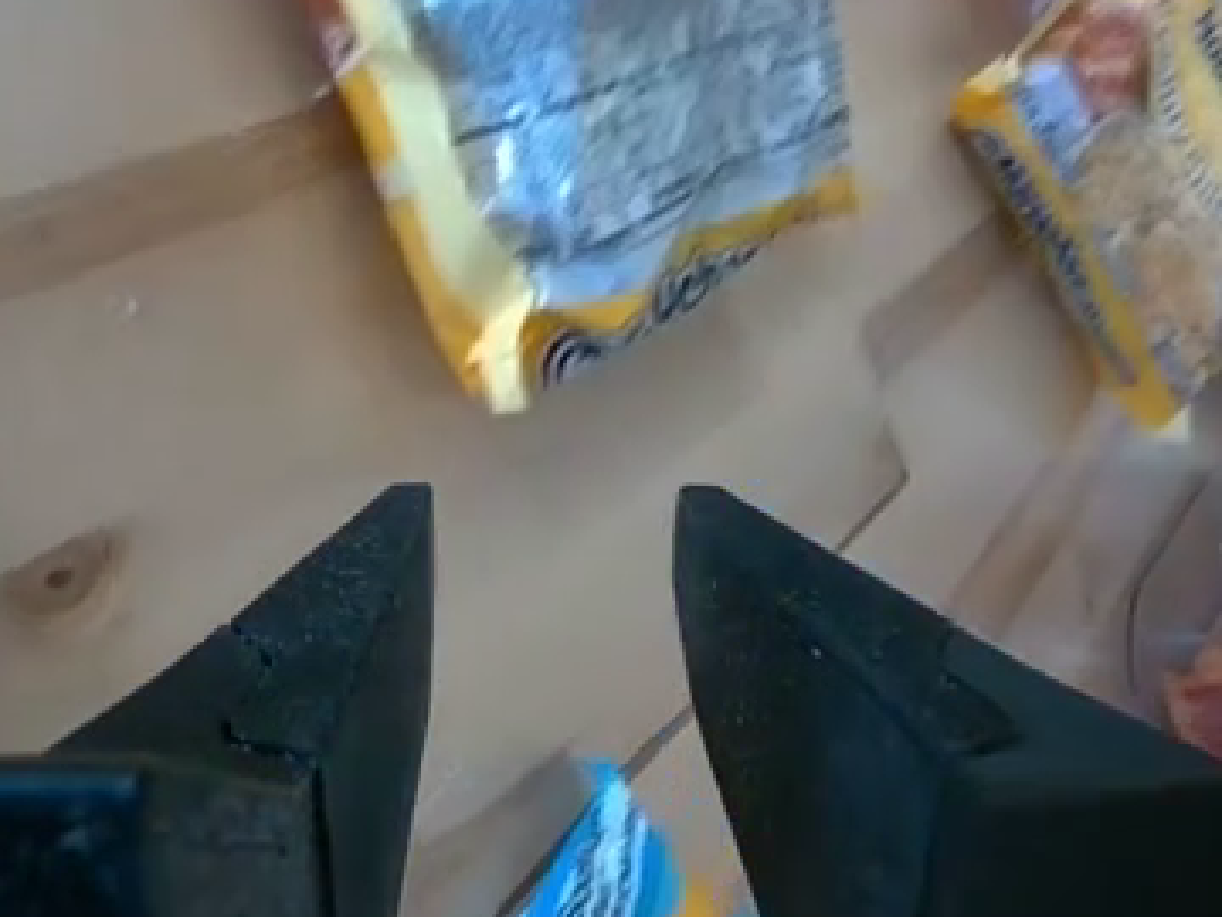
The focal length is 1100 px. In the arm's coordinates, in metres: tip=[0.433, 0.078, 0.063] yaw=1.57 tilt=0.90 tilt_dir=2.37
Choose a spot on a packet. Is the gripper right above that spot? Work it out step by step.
Packet: pixel (568, 28)
Going straight down, the gripper lands at: (225, 561)
Gap right in the image ≈ 0.030 m
Gap up in the image ≈ 0.079 m
Image right, in the arm's axes = (cos(yaw), sin(yaw)) = (cos(1.57), sin(1.57)) = (0.001, 1.000)
Image up, in the arm's axes = (-sin(yaw), cos(yaw)) = (-1.000, 0.001)
Move = gap right · image right + gap up · image up = 0.030 · (0.001, 1.000) + 0.079 · (-1.000, 0.001) = (-0.079, 0.030) m
New position = tip + move = (0.433, 0.078) + (-0.079, 0.030) = (0.354, 0.108) m
Length of the move = √((-0.079)² + 0.030²) = 0.085 m
Lined up (within 0.02 m)? 0.085 ≥ 0.02, so no
